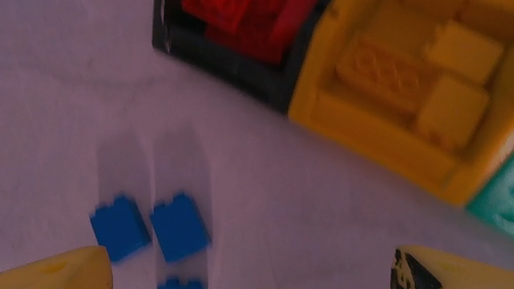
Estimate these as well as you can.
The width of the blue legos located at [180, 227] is 1.3 inches.
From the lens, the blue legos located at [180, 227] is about 10.6 inches away.
